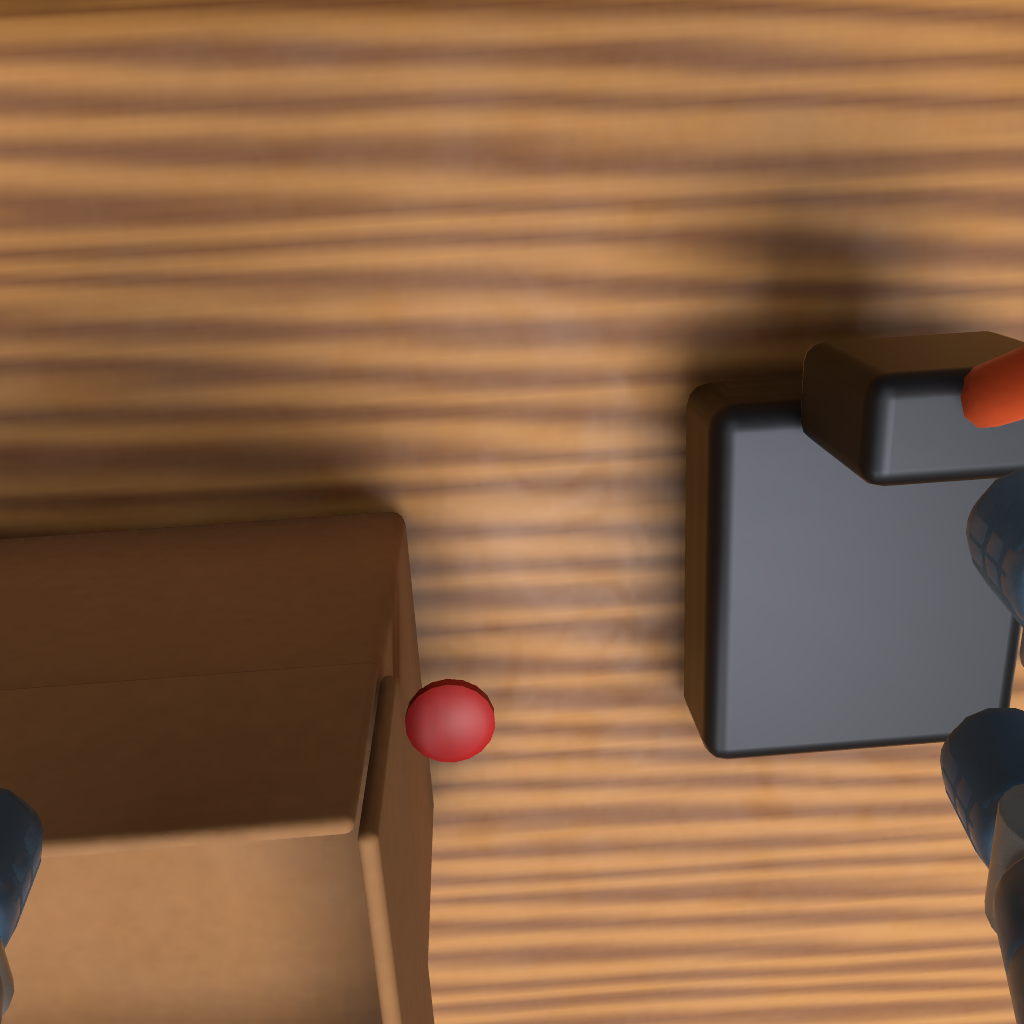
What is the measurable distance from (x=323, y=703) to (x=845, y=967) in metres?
0.333

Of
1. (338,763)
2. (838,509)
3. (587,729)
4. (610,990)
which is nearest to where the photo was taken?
(338,763)

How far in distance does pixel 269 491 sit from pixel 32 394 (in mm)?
84

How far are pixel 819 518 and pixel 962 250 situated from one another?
107mm

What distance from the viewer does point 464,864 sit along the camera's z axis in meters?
0.398

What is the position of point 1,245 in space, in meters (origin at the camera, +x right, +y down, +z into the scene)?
(-0.163, -0.085, 0.305)

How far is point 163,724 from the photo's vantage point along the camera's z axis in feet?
0.678

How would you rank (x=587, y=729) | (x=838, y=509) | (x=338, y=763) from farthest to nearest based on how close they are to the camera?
1. (x=587, y=729)
2. (x=838, y=509)
3. (x=338, y=763)

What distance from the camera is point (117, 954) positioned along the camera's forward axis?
0.835ft

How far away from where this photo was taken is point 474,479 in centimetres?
34.0

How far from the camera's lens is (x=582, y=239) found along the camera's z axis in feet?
1.030

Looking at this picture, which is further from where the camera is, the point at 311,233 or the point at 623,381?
the point at 623,381

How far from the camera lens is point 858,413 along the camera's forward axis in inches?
9.57

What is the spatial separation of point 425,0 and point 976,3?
171 mm

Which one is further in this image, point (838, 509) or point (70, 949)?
point (838, 509)

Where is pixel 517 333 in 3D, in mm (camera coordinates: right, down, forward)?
(2, -61, 323)

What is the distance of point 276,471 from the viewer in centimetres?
33.5

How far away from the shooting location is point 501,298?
31.9 centimetres

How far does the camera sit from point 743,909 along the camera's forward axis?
414 millimetres

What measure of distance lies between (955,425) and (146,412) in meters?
0.252

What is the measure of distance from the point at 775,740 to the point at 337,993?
0.541ft

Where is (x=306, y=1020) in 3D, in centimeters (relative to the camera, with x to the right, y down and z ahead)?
(-5.7, 14.2, 26.6)

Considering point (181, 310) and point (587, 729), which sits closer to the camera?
point (181, 310)
